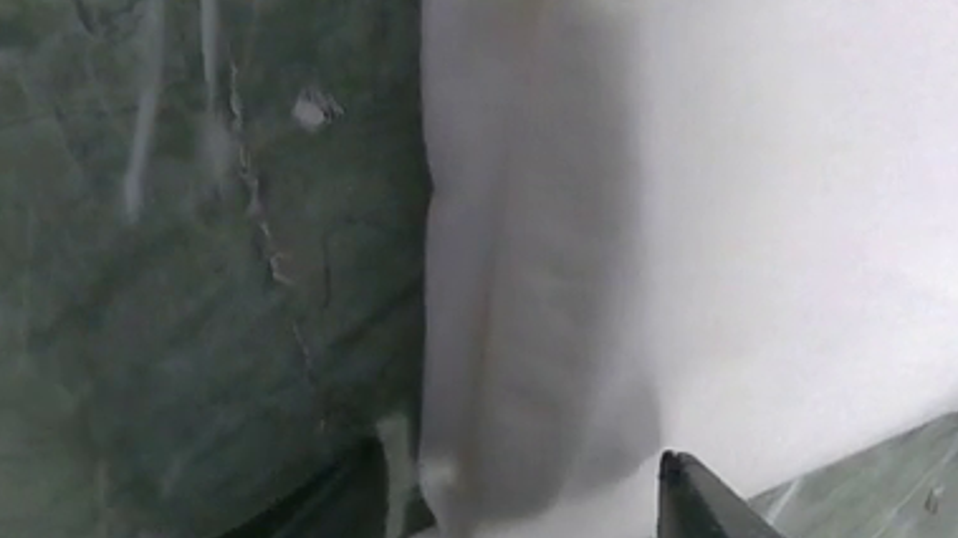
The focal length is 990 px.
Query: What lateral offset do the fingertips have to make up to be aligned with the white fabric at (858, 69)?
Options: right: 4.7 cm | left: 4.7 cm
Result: right: 4.7 cm
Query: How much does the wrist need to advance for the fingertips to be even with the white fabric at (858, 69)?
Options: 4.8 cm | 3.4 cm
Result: 3.4 cm
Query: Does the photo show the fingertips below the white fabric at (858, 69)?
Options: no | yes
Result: yes
